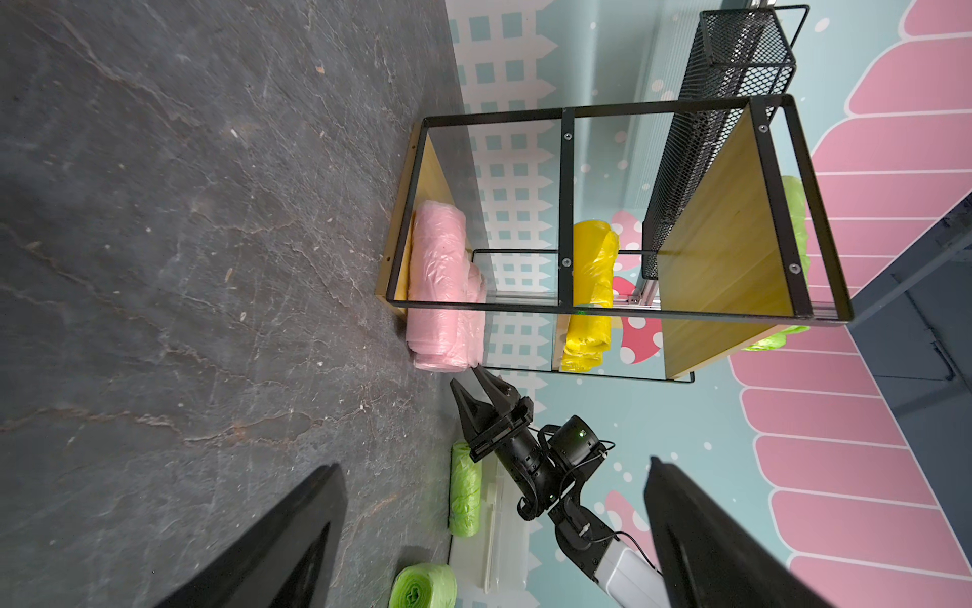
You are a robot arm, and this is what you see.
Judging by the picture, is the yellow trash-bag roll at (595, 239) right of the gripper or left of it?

right

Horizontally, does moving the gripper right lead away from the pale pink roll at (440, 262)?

yes

